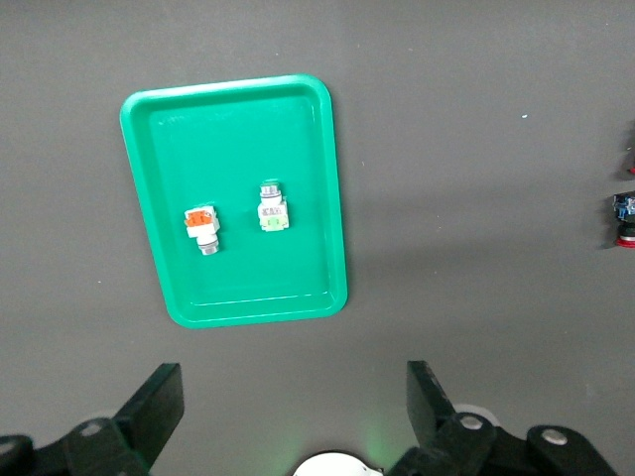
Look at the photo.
Q1. Along the approach direction, how far must the gripper still advance to reach the green tray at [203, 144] in centimetres?
A1. About 36.2cm along the axis.

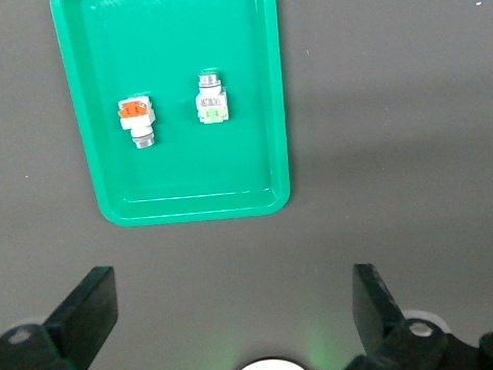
Q2. Along the approach direction, how far must the gripper still advance to reach the green tray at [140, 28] in centimetres?
A2. About 35.9cm along the axis.

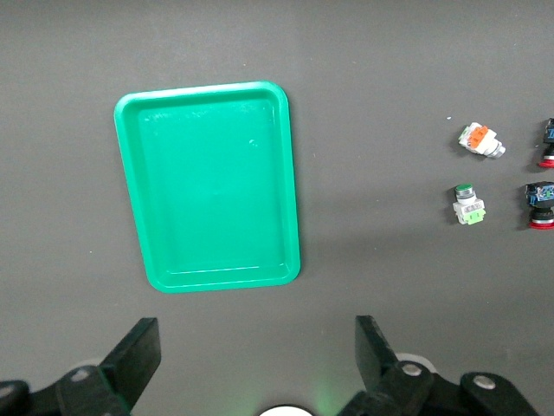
Q3. Along the approach direction, how far must the gripper still advance to reach the green tray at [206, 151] in centimetres?
A3. About 39.1cm along the axis.

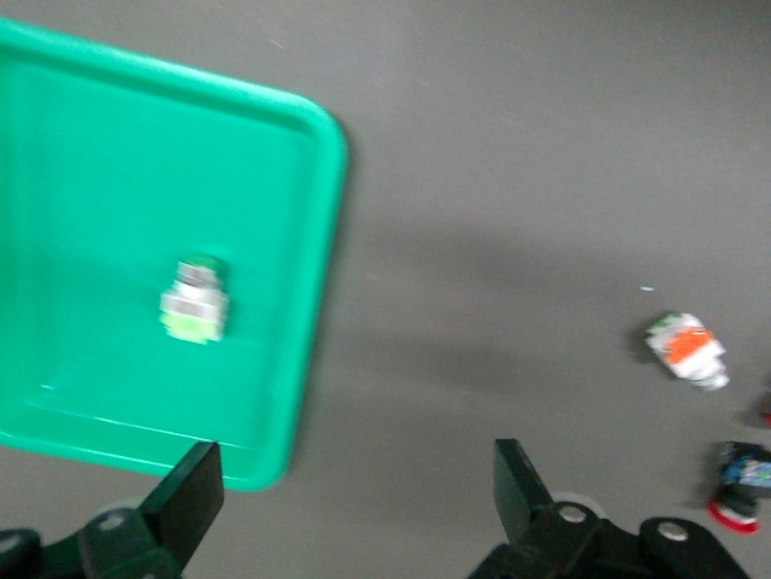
Q4. Along the approach direction, how far must the gripper still advance to reach the green tray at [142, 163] in centimetres?
A4. About 18.9cm along the axis.

